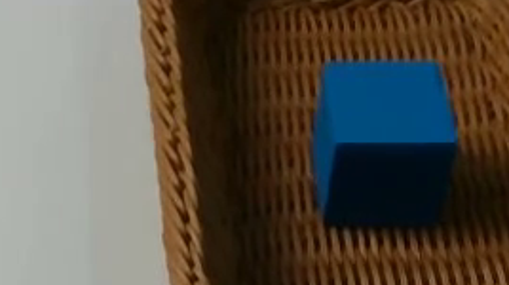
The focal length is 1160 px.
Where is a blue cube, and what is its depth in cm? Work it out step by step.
Position in the image: (384, 120)
Edges: (385, 61), (385, 227)
Size in pixels = 227 - 61 = 166 px
Actual size ~ 7.0 cm
Depth = focal length * actual size / size in pixels = 1160 * 7.0 / 166 = 48.9 cm
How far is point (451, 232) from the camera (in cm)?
50.6
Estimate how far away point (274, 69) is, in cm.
57.8
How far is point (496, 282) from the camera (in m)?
0.490
